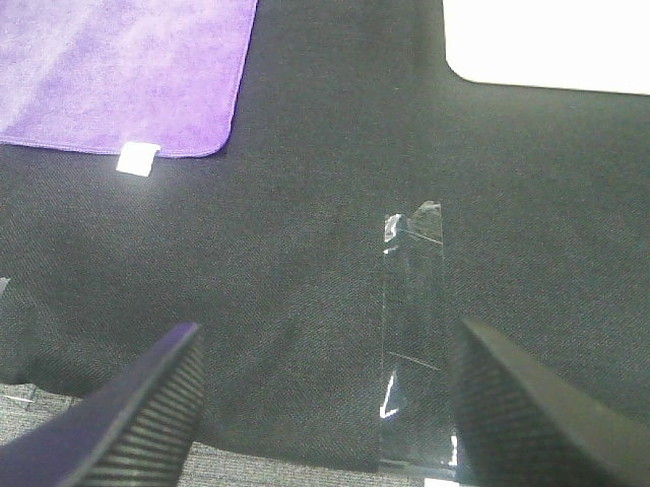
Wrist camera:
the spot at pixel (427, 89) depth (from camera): 18.3 in.
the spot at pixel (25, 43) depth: 19.4 in.
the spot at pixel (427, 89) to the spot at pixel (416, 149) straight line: 2.9 in.
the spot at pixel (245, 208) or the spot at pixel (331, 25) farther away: The spot at pixel (331, 25).
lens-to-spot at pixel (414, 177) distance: 16.1 in.
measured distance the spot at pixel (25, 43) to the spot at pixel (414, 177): 15.5 in.
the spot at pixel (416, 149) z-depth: 16.7 in.
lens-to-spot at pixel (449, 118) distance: 17.5 in.
